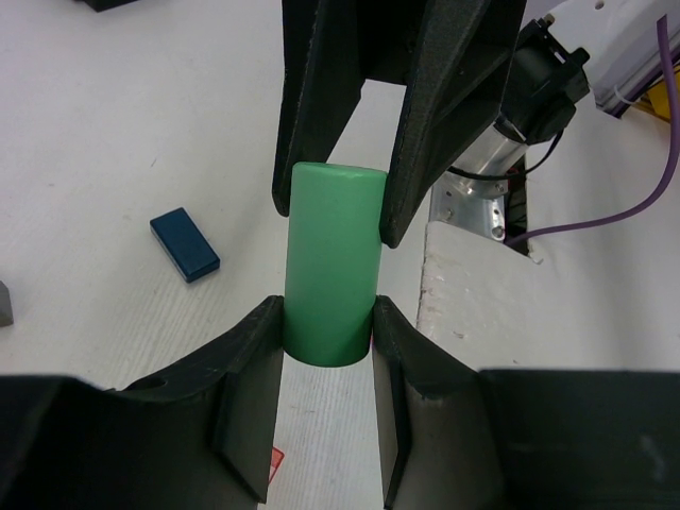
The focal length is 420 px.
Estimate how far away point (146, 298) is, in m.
0.316
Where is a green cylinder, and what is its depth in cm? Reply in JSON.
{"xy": [336, 201], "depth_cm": 11.7}
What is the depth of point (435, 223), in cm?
43.5
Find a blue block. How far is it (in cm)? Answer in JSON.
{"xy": [183, 241], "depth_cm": 33.3}
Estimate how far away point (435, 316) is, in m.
0.381
